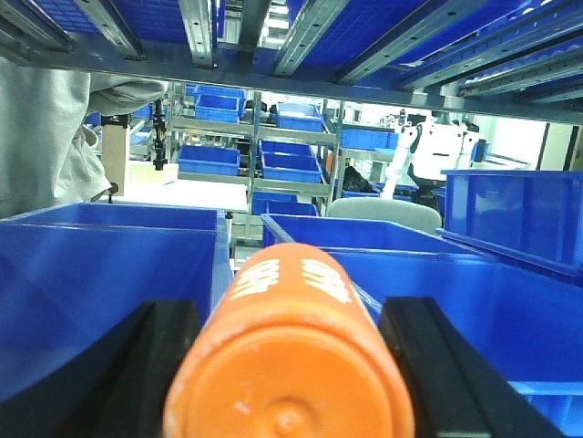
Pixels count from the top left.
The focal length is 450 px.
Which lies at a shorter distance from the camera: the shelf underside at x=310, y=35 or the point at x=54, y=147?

shelf underside at x=310, y=35

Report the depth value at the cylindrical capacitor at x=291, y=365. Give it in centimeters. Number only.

8.4

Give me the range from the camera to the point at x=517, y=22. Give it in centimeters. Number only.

62.8

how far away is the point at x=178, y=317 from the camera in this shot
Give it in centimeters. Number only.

10.8

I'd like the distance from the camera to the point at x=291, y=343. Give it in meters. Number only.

0.084

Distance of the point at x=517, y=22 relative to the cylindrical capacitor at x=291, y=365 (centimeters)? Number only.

69.1

